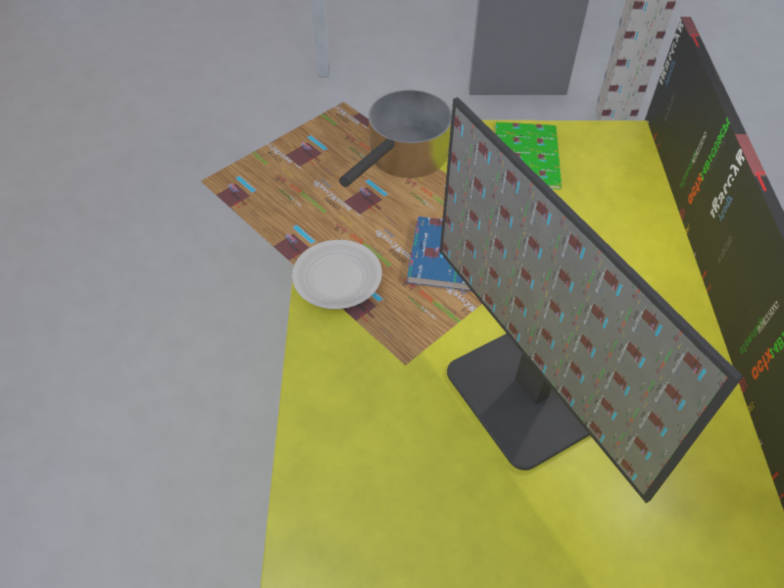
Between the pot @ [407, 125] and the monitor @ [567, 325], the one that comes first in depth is the monitor.
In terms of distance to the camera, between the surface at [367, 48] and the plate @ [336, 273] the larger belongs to the surface at [367, 48].
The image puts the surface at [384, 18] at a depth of 3.0 meters.
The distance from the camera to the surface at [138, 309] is 2.0 meters.
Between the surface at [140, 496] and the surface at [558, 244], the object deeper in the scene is the surface at [140, 496].
